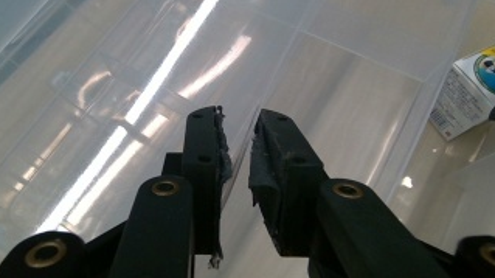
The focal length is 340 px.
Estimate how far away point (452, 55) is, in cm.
32.5
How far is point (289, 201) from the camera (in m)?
0.079
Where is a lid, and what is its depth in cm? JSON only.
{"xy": [114, 75], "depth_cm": 35.1}
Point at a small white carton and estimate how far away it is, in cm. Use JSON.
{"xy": [483, 87], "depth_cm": 23.5}
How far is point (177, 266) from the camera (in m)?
0.053
